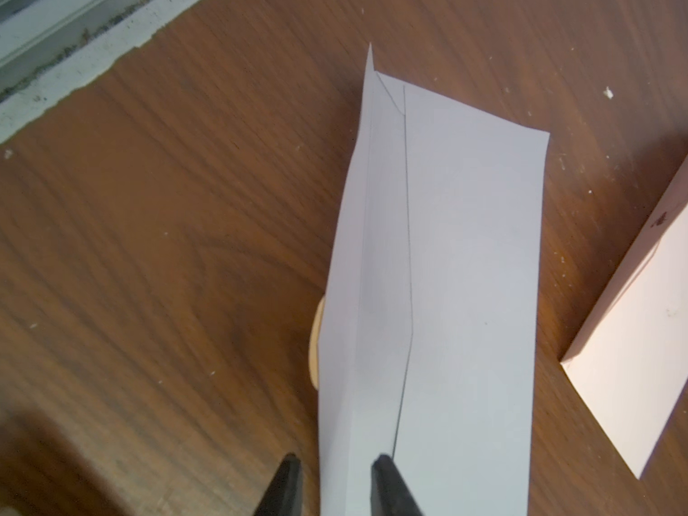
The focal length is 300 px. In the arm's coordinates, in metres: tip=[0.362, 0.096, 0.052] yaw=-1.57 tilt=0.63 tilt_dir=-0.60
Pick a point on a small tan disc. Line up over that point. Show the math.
Small tan disc: pixel (314, 351)
Going straight down, the gripper lands at: (301, 421)
Error right in the image ≈ 0.005 m
Error up in the image ≈ 0.027 m
Image right, in the arm's axes = (cos(yaw), sin(yaw)) = (cos(-1.57), sin(-1.57)) = (0.001, -1.000)
Image up, in the arm's axes = (-sin(yaw), cos(yaw)) = (1.000, 0.001)
Move = error right · image right + error up · image up = 0.005 · (0.001, -1.000) + 0.027 · (1.000, 0.001) = (0.027, -0.005) m
Goal = tip + move = (0.362, 0.096) + (0.027, -0.005) = (0.389, 0.091) m
Distance to move = √(0.027² + (-0.005)²) = 0.027 m
Lined up to begin with (within 0.02 m)? 0.027 ≥ 0.02, so no
